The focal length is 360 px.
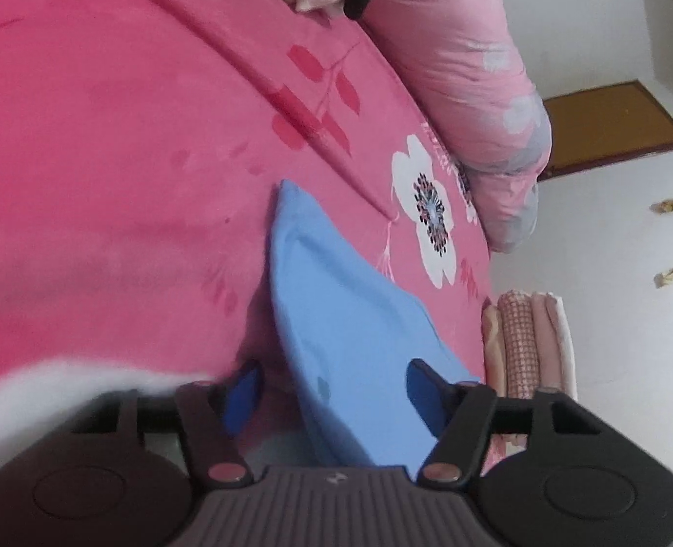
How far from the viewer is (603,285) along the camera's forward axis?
1.416 meters

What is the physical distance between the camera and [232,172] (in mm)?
170

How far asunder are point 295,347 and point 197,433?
88 millimetres

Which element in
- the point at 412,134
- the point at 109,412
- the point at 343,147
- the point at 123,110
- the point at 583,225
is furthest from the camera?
the point at 583,225

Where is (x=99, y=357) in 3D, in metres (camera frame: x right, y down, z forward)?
(-0.069, 0.024, 0.088)

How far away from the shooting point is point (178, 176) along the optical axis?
13.7cm

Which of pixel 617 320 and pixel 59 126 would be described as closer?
pixel 59 126

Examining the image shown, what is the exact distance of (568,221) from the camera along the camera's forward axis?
1694 millimetres

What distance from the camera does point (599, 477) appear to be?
0.047m

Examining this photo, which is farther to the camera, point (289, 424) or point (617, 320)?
point (617, 320)

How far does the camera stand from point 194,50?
0.159 metres

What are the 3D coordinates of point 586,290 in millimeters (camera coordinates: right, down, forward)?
(1217, 77, 1460)

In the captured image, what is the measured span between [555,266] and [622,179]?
0.763 meters

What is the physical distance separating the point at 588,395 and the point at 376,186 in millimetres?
1502

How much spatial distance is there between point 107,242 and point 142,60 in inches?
3.64

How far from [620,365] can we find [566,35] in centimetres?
219.3

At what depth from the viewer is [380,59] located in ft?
1.498

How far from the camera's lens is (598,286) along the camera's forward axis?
1.430 metres

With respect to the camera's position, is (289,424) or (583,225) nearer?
(289,424)

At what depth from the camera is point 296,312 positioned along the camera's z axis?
172mm

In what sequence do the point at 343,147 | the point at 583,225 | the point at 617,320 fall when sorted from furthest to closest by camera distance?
the point at 583,225 > the point at 617,320 > the point at 343,147

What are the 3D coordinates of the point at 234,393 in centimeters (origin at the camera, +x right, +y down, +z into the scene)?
(-3.2, 3.7, 10.6)

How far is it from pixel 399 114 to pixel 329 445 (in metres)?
0.450
